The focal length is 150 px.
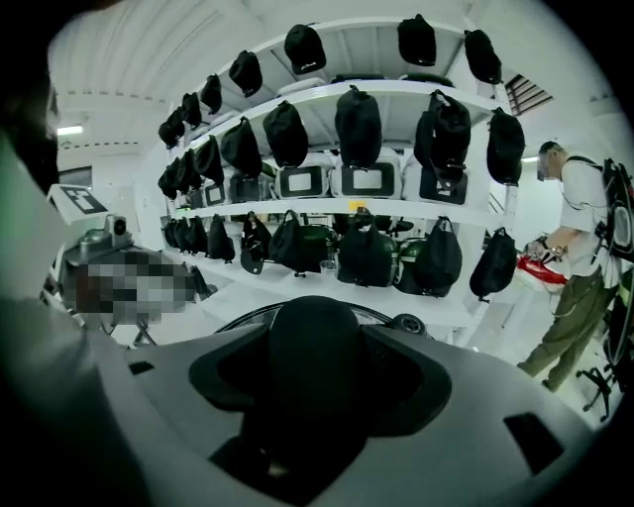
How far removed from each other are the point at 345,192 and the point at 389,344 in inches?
26.05

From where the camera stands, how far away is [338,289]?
70.0 cm

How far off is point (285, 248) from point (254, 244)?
0.273 m

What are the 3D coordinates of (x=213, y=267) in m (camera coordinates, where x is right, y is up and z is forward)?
(-0.644, -0.098, 0.830)

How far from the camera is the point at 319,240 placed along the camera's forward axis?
77.5 cm

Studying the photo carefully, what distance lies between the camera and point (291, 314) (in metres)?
0.107

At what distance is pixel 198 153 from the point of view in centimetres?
53.1

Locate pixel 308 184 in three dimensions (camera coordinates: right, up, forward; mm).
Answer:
(-36, 336, 703)

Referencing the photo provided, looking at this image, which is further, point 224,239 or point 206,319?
point 206,319

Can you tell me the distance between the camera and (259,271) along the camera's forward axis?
67.0cm

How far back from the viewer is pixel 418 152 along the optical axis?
34.3cm

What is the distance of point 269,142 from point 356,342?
0.591 m

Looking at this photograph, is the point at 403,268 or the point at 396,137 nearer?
the point at 403,268

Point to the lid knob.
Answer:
(315, 342)

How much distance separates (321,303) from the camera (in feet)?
0.367

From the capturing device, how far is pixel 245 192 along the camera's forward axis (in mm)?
785

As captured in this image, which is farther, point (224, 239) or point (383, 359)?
point (224, 239)

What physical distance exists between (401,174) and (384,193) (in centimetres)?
12.4
